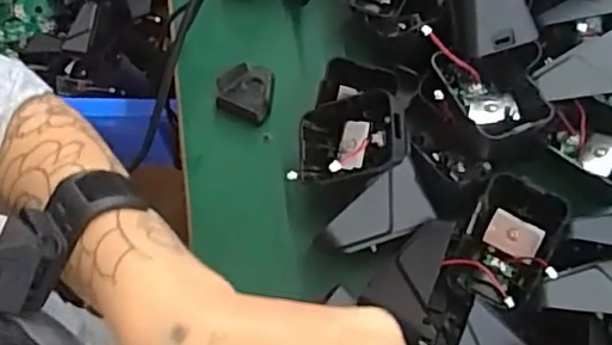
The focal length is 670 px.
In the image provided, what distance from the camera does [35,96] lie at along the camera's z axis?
36.2cm

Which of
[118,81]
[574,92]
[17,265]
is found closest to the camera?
[17,265]

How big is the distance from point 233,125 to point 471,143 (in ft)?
0.492

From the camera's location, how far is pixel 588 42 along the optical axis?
1.226ft

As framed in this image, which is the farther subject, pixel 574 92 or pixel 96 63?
pixel 96 63

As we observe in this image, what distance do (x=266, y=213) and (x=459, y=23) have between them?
0.164 m

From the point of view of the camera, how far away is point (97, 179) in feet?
1.032

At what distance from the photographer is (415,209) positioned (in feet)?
1.182

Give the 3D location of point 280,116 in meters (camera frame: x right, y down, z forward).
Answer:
(-0.016, -0.036, 0.425)

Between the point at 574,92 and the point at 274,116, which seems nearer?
the point at 574,92

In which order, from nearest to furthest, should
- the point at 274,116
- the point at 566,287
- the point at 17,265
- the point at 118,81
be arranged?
the point at 17,265, the point at 566,287, the point at 274,116, the point at 118,81

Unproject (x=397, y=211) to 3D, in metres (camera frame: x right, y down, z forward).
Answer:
(0.049, 0.021, 0.358)

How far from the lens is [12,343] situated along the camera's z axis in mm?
277

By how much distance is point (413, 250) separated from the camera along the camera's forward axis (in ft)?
1.139

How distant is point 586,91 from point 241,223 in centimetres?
21.8

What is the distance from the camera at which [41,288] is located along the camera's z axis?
29.2 cm

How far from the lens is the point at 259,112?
1.366 ft

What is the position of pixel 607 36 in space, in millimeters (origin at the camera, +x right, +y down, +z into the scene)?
(172, -77, 373)

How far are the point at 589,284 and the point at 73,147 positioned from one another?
10.54 inches

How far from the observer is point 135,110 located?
0.634 meters

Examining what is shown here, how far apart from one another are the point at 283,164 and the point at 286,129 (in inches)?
0.88

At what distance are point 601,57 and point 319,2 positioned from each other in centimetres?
18.0
